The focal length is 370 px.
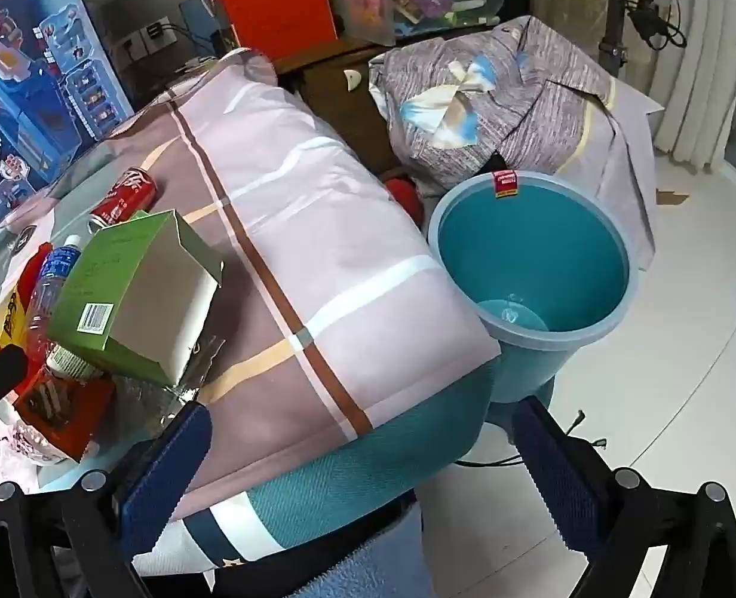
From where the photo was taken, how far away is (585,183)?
467 mm

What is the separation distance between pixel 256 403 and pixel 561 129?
1.595ft

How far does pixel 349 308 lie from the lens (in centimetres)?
25.4

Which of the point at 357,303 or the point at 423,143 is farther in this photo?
the point at 423,143

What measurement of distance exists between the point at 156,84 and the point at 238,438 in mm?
984

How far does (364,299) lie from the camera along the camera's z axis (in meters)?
0.256

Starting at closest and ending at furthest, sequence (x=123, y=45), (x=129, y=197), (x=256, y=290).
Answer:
(x=256, y=290) → (x=129, y=197) → (x=123, y=45)

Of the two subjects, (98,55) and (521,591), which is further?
(521,591)

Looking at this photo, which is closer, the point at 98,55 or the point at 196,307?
the point at 196,307

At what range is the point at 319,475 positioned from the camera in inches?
7.44

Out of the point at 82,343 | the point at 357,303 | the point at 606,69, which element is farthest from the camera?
the point at 606,69

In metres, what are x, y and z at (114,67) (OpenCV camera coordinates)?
(-0.436, -0.403, 0.426)

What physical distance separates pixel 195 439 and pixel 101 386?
224 mm

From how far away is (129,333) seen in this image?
0.545 feet

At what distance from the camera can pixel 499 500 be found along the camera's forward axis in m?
0.575

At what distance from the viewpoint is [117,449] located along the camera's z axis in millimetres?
218

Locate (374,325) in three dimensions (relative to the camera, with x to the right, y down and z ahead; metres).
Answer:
(0.005, 0.018, 0.244)

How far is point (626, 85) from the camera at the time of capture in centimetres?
47.2

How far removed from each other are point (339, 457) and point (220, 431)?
0.085 m

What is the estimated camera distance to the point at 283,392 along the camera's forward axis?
22.9 centimetres

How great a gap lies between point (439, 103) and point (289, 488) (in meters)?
0.482

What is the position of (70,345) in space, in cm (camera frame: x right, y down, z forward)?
(-18.1, 2.8, 16.9)

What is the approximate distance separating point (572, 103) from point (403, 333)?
451 mm
